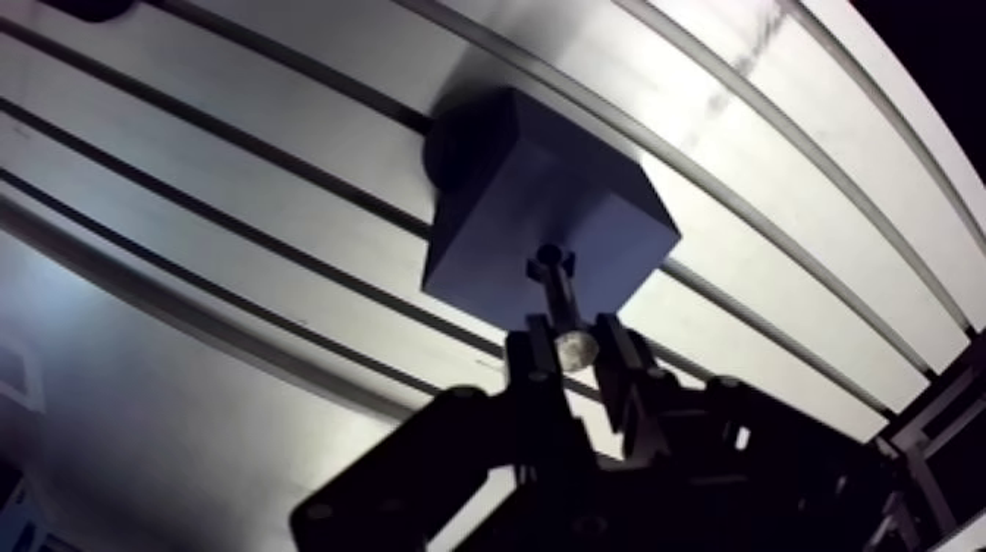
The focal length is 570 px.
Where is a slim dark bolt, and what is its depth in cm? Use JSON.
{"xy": [555, 301], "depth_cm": 18.3}
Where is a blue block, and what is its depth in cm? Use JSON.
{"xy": [492, 206], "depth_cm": 20.0}
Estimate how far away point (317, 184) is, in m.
0.28
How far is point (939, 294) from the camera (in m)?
0.31
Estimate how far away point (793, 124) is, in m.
0.25
